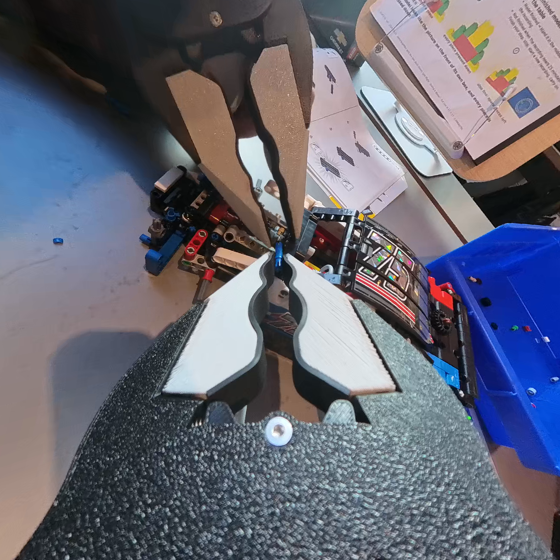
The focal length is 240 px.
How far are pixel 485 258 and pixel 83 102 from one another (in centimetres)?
46.6

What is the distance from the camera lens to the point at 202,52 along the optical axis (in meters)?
0.124

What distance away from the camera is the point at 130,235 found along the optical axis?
6.65 inches

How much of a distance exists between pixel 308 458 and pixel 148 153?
9.48 inches

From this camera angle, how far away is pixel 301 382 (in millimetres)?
74

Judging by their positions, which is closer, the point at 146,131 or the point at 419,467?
the point at 419,467

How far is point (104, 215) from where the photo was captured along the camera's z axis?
0.547 feet

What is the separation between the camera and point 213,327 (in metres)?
0.084

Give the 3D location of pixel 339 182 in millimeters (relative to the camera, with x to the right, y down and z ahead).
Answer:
(77, -126, 308)

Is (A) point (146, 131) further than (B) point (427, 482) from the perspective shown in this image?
Yes

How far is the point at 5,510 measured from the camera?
101mm

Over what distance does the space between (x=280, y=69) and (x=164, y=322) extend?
0.535 feet

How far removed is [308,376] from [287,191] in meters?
0.110

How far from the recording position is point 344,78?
1.192ft

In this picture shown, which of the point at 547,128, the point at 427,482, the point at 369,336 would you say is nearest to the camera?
the point at 427,482

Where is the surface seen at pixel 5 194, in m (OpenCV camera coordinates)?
(-0.169, -0.053, 0.146)

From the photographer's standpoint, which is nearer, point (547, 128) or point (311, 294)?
point (311, 294)

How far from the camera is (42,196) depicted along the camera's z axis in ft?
0.507

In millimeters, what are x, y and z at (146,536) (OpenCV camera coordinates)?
(-21, 41, 38)

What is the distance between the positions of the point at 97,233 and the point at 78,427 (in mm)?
116

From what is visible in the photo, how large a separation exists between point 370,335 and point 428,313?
0.441 feet

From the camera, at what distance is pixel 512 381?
0.700 ft

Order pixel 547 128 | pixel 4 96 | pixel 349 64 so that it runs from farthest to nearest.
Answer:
pixel 349 64, pixel 547 128, pixel 4 96
